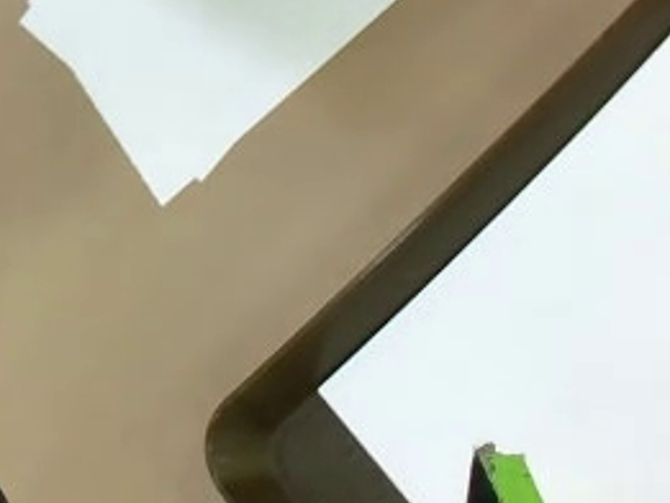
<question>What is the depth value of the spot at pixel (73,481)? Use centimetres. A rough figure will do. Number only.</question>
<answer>49</answer>
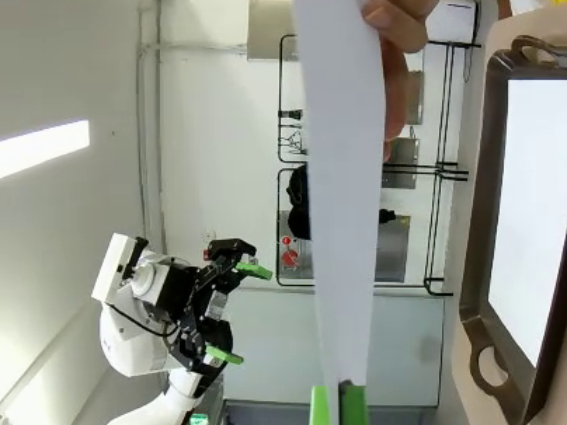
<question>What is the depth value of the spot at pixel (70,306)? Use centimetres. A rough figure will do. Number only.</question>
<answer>296</answer>
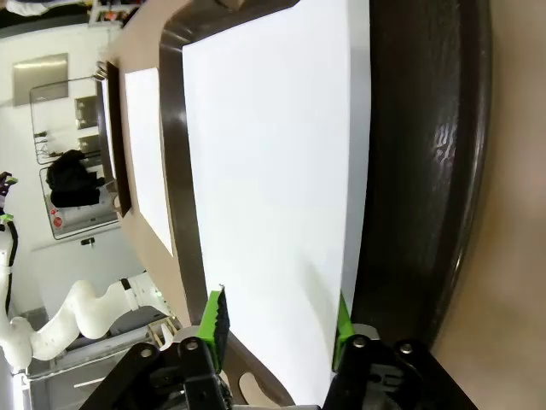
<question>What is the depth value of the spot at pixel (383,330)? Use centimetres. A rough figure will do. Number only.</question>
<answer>15</answer>
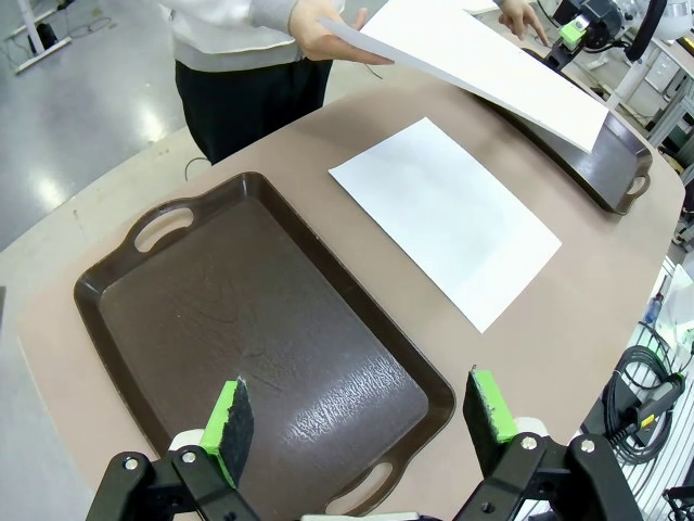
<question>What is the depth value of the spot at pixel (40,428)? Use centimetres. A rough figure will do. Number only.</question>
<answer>107</answer>
